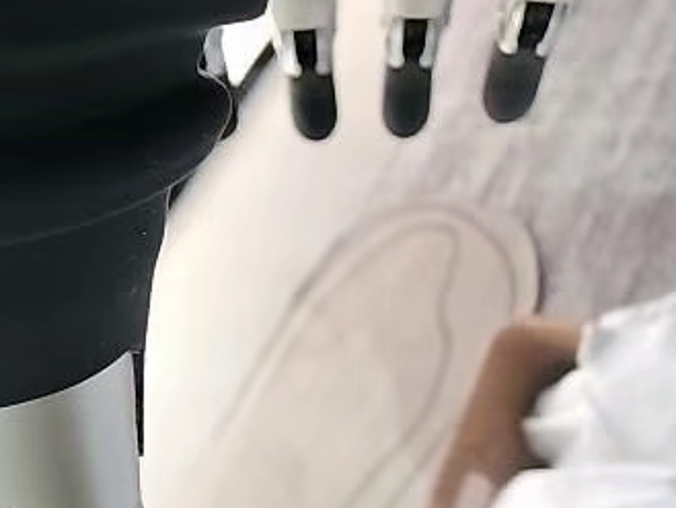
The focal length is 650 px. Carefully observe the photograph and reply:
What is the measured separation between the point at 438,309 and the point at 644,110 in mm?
334

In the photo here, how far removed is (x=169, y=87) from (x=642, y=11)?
96.8 centimetres

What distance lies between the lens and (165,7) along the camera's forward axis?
0.187ft

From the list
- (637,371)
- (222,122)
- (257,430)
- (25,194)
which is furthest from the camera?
(257,430)

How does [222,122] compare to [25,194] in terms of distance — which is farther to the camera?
[222,122]

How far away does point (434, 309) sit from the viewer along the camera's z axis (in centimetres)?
83.4

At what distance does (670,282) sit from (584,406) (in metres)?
0.391

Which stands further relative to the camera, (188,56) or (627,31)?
(627,31)

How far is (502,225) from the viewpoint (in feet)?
2.746

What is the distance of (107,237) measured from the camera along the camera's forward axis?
0.068m

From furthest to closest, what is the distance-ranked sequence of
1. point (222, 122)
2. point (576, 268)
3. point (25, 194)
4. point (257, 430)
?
point (257, 430)
point (576, 268)
point (222, 122)
point (25, 194)

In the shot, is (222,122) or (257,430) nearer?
(222,122)

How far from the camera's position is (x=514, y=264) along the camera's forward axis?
2.571 ft

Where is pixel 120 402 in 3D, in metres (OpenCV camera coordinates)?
(-0.029, 0.020, 0.083)

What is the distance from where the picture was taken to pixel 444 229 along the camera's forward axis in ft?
2.985

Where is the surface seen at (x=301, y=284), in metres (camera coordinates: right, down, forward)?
(-0.060, 0.054, 1.100)

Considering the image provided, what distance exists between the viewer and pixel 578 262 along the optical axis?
72.3 centimetres

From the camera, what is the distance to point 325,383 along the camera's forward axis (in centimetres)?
90.6

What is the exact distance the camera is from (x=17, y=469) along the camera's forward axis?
0.077m

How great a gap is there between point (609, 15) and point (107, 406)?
3.266 feet

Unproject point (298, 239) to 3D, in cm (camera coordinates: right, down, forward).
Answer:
(-6.8, -2.5, 118.5)

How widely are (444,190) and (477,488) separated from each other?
0.647 meters

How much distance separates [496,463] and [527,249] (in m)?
0.463
